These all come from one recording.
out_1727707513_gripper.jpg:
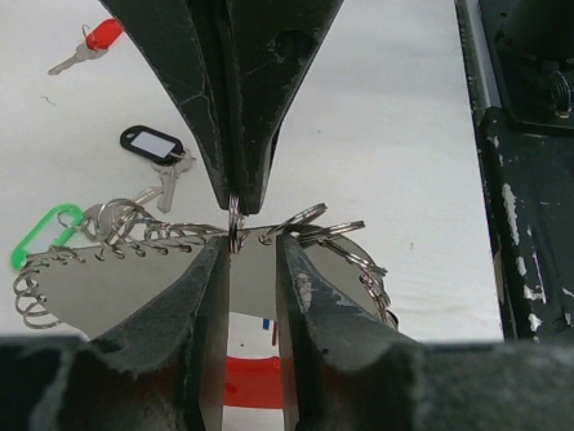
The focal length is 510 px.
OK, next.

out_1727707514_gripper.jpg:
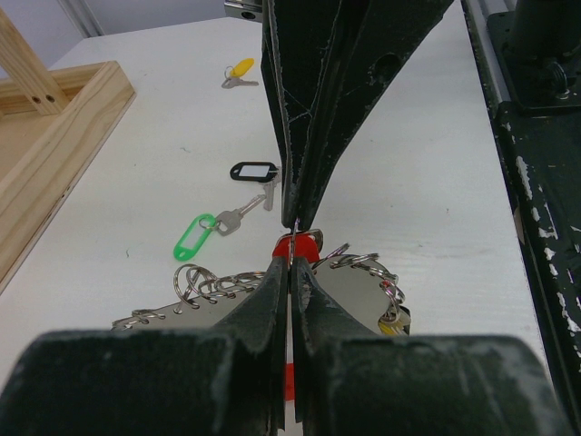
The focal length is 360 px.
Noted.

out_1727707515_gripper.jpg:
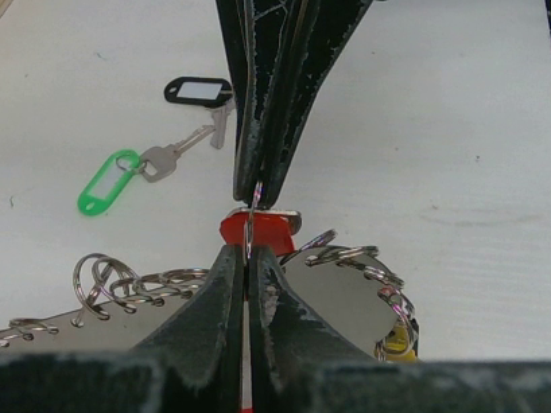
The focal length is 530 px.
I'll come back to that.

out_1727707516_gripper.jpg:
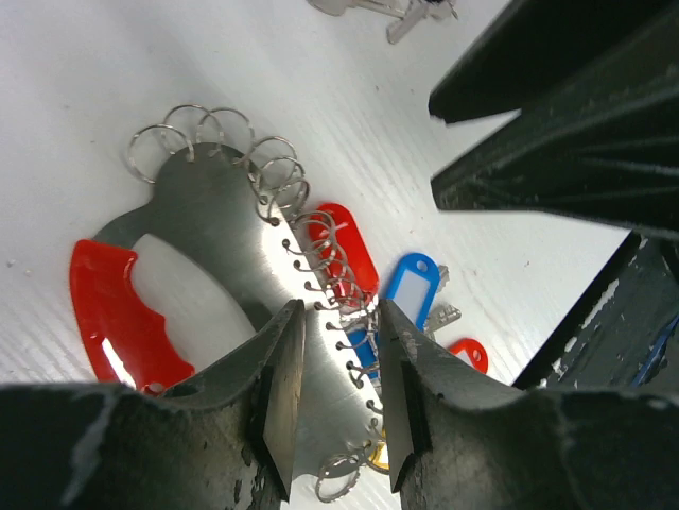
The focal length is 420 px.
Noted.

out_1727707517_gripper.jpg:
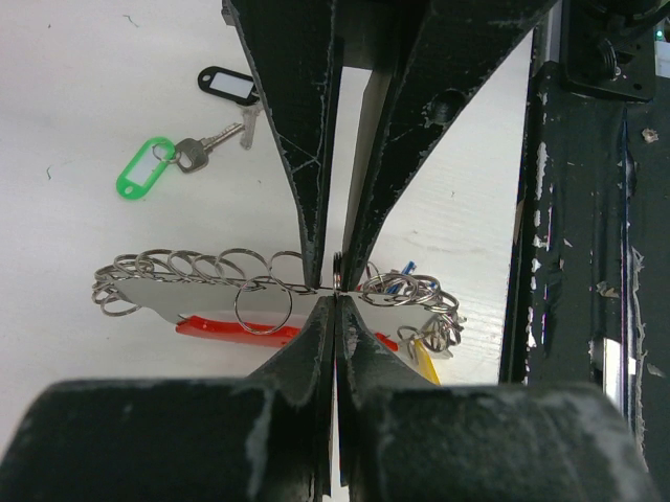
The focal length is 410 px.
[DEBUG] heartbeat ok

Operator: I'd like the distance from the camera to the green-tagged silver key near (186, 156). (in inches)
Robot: 10.7 inches.
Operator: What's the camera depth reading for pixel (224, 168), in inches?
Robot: 10.7 inches.
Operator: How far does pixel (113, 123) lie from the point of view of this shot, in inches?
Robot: 10.9 inches.
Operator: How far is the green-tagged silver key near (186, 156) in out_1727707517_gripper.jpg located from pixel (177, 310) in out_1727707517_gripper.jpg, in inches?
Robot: 5.7 inches.
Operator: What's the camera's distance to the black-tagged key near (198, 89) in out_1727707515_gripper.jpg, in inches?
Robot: 13.3 inches.
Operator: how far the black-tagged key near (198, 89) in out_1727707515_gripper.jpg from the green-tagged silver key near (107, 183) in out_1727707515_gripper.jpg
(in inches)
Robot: 3.4 inches.
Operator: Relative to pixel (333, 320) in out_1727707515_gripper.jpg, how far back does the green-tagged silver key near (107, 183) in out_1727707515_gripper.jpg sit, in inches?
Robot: 5.6 inches.
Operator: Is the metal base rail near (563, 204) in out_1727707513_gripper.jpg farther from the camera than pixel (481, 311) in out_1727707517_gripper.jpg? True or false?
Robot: True.
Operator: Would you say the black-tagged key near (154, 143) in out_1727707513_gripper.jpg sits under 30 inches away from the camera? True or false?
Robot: True.
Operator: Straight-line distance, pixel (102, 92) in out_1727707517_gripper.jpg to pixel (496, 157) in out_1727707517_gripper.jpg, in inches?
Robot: 11.1 inches.
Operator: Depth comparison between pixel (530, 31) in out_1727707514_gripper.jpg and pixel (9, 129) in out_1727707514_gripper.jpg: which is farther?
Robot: Pixel (9, 129) in out_1727707514_gripper.jpg.
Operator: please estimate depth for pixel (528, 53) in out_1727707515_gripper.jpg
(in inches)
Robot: 12.5 inches.
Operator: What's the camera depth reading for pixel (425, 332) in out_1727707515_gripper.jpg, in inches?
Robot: 8.9 inches.
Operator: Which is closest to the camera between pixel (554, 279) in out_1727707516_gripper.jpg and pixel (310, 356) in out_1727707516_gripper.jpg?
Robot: Pixel (310, 356) in out_1727707516_gripper.jpg.
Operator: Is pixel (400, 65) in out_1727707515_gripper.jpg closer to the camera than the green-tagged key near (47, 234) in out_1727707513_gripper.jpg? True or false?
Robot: False.
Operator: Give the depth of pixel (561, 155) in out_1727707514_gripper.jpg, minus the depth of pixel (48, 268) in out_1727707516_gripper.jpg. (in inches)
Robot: 5.3 inches.
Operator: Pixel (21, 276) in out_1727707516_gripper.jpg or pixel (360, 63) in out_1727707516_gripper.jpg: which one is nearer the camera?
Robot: Pixel (21, 276) in out_1727707516_gripper.jpg.
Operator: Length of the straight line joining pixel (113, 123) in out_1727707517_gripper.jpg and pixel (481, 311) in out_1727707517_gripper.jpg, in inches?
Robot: 10.7 inches.
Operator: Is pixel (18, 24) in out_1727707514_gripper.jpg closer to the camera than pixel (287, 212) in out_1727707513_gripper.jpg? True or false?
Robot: False.
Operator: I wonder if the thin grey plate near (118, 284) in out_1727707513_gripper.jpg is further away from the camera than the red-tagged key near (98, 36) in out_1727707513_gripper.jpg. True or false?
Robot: False.
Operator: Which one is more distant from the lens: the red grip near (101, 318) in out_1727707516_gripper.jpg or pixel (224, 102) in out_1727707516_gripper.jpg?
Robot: Pixel (224, 102) in out_1727707516_gripper.jpg.
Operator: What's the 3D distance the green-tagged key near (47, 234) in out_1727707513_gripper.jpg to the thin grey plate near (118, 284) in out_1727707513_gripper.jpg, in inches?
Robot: 5.0 inches.
